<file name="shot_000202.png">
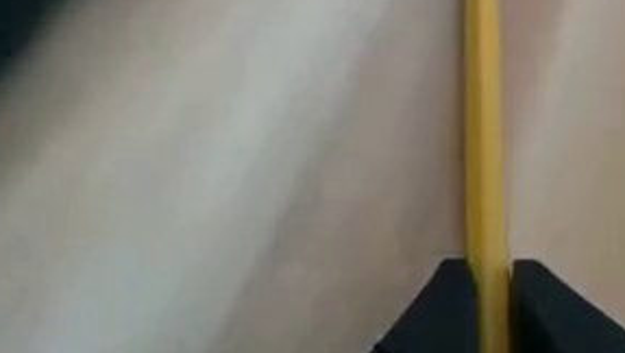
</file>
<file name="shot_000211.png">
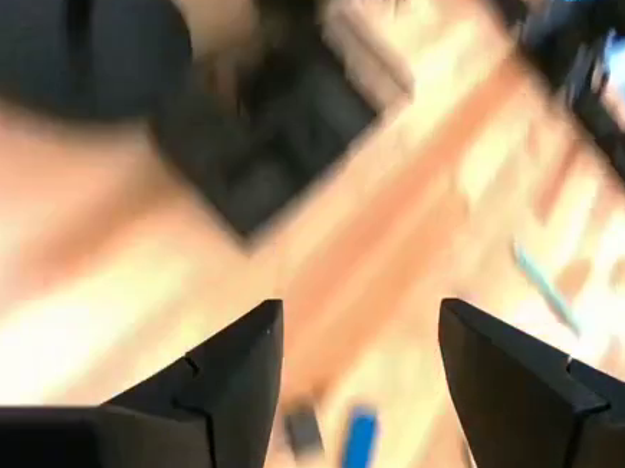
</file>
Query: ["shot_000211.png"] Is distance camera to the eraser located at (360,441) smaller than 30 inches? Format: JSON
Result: {"answer": true}
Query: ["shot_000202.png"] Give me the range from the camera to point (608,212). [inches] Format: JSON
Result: {"answer_in": 4.6}
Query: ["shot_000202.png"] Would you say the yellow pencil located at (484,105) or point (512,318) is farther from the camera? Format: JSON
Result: {"answer": "yellow pencil located at (484,105)"}
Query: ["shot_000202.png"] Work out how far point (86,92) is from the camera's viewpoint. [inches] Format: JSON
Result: {"answer_in": 4.6}
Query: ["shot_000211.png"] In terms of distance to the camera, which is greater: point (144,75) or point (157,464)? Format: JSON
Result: {"answer": "point (144,75)"}
